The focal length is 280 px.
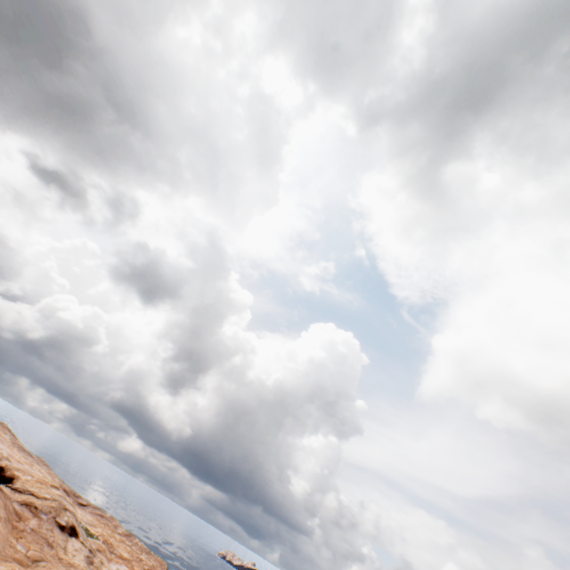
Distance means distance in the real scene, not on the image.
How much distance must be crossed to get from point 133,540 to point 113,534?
429 cm

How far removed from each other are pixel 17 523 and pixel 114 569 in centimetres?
2046

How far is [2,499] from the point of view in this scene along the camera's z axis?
23500 mm

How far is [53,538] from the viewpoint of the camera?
2583 centimetres

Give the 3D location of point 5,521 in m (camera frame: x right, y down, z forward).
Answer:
(-22.46, 19.02, 22.92)

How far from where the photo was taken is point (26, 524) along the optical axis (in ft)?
81.0

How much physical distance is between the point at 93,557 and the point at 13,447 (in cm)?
2475

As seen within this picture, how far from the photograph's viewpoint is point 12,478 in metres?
29.5

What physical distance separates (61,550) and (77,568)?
226cm

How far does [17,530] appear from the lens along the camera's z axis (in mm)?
23703

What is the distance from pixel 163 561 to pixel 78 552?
2807cm

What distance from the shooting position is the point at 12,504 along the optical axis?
2464 cm

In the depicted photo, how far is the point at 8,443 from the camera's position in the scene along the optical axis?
41375 millimetres

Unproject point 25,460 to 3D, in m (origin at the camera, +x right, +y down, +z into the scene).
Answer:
(-37.52, 25.29, 41.19)

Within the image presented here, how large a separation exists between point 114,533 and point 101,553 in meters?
8.89

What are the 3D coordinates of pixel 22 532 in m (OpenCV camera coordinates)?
(-22.04, 20.77, 23.95)

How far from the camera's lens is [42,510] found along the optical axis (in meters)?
26.8

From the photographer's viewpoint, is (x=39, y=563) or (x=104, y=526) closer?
(x=39, y=563)

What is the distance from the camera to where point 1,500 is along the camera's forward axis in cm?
2334
